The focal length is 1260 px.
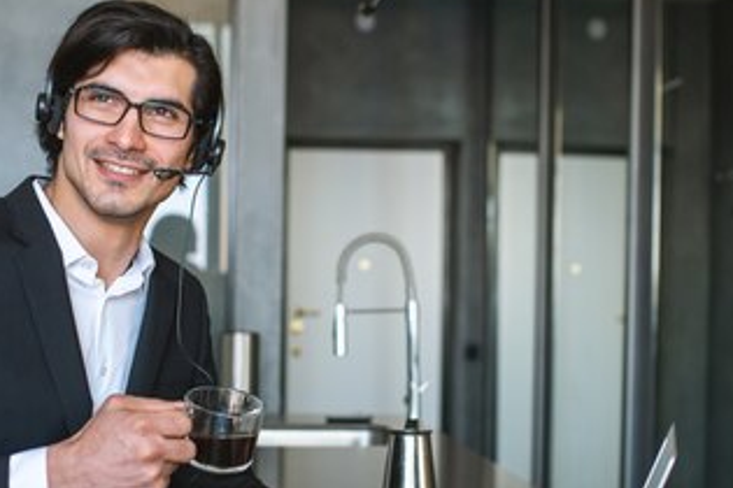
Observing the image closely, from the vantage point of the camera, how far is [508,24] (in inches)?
271

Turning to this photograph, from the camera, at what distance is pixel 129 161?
162 centimetres

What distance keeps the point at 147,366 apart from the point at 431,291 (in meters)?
5.61

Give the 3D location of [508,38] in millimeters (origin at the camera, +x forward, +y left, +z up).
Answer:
(6873, -755, 1097)

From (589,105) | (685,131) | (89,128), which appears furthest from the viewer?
(589,105)

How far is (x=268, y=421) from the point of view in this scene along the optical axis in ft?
12.8

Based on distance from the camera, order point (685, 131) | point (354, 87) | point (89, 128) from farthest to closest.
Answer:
1. point (354, 87)
2. point (685, 131)
3. point (89, 128)

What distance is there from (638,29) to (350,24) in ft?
7.96

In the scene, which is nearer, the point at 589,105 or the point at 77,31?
the point at 77,31

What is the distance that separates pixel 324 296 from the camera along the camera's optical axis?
7089 millimetres

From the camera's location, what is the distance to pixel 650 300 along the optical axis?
4.97m

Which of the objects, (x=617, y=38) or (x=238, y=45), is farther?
(x=617, y=38)

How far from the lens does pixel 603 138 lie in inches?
214

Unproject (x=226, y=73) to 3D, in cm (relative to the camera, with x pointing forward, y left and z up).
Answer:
(401, 44, 54)

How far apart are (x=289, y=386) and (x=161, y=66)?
18.1ft

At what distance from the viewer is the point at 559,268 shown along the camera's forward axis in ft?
19.7

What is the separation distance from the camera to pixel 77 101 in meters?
1.64

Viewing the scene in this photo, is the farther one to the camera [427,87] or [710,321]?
[427,87]

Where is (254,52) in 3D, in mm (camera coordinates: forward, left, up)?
(3947, 348, 594)

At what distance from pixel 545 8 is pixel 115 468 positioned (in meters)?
5.34

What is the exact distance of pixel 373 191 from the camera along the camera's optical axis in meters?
7.27

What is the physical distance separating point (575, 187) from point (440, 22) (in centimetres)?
182

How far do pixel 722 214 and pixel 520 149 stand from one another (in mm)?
2522
